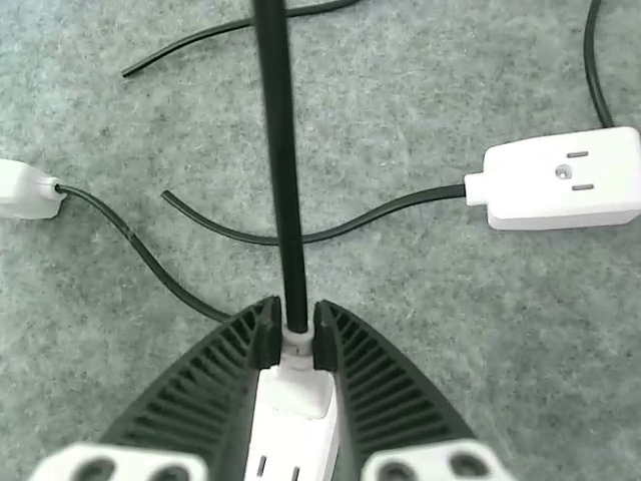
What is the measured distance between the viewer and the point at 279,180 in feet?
0.320

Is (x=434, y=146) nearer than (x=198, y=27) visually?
Yes

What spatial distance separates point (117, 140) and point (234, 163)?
6.5 cm

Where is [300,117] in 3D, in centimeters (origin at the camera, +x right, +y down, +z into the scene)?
(-1.3, -5.7, 20.8)

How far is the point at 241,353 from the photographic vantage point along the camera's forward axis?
106mm

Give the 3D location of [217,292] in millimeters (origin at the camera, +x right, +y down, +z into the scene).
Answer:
(-48, 22, 192)

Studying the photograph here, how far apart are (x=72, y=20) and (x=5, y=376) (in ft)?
0.628

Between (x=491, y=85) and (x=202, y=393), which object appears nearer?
(x=202, y=393)

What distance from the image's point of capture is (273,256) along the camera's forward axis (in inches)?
7.54

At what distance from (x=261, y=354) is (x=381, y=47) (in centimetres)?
15.7

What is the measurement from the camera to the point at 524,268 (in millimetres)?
170

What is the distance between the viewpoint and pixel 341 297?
0.181 meters

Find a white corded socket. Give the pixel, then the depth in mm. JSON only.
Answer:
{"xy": [295, 406], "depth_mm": 135}

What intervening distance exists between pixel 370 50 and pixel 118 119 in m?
0.129

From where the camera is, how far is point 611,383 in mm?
155

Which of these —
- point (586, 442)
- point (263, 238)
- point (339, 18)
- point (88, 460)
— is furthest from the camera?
point (339, 18)

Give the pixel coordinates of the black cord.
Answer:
(279, 150)

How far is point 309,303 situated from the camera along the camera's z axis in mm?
183

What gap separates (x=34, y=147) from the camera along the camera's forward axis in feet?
0.767
